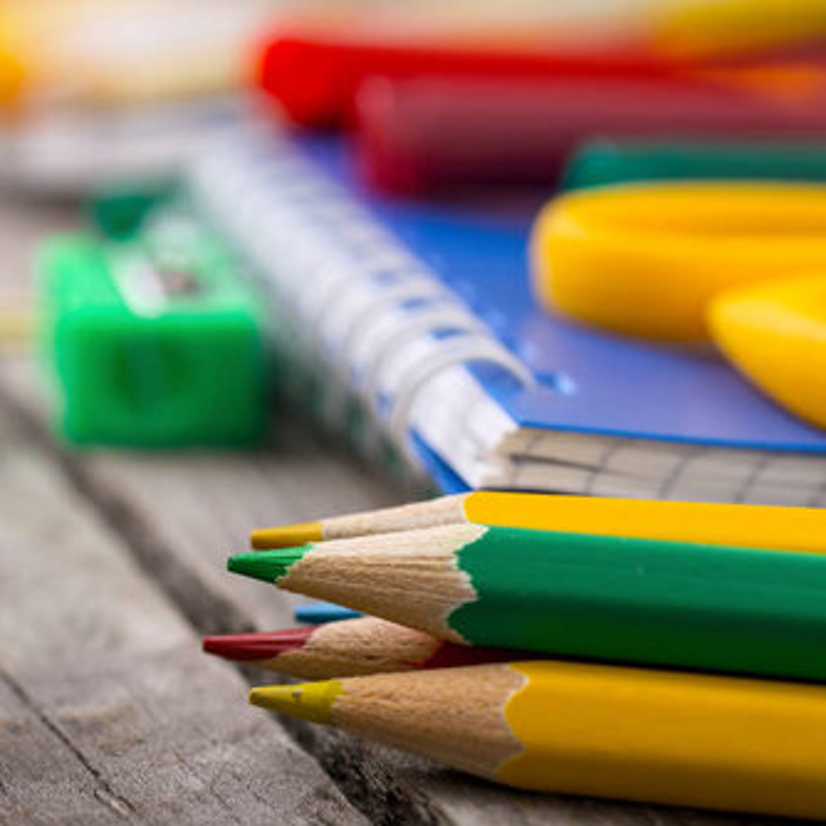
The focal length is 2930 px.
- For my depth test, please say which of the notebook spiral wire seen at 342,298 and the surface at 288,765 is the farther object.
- The notebook spiral wire seen at 342,298
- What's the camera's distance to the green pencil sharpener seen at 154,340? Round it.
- 0.35 m
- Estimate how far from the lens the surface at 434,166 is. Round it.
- 0.37 m
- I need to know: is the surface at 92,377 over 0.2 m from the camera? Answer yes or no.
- Yes
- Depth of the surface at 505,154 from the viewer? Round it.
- 0.37 m
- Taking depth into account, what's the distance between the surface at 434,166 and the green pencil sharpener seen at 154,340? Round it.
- 0.05 m
